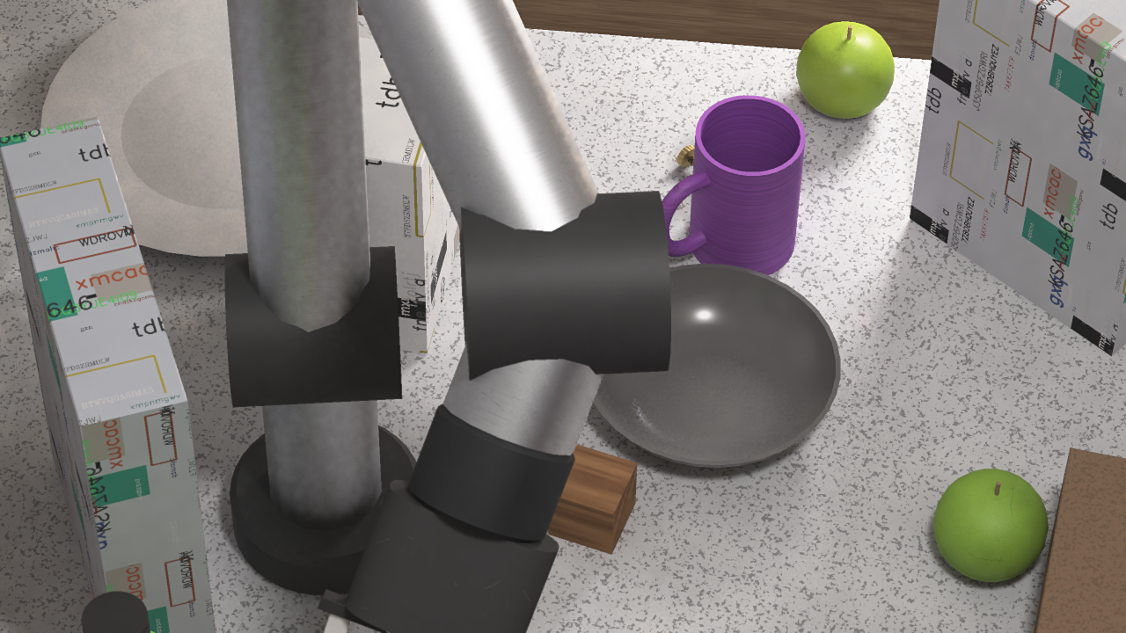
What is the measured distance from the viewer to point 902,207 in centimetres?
208.1

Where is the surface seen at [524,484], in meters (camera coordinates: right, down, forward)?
(-0.017, 0.076, 1.498)

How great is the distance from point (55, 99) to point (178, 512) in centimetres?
49.8

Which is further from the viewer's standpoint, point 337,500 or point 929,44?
point 929,44

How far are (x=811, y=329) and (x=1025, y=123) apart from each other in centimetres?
17.7

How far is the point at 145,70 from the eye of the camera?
2139 millimetres

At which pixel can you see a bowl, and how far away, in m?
(729, 372), 1.989 m

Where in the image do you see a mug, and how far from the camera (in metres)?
(742,185), 1.976 metres

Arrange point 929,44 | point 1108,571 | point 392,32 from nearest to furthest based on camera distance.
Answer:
point 392,32
point 1108,571
point 929,44

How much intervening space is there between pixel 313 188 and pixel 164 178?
0.423 meters

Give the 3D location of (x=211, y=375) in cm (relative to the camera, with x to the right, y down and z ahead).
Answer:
(-21.0, 3.5, 198.8)

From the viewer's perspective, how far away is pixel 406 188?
1.888m

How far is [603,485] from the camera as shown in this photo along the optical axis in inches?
74.43

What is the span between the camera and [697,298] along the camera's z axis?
2009 mm

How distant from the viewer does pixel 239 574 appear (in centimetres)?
189.6

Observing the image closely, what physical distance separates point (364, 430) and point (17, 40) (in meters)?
0.485

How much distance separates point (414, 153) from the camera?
1877 millimetres

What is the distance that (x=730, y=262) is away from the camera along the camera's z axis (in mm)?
2030

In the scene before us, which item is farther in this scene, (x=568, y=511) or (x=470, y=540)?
(x=568, y=511)
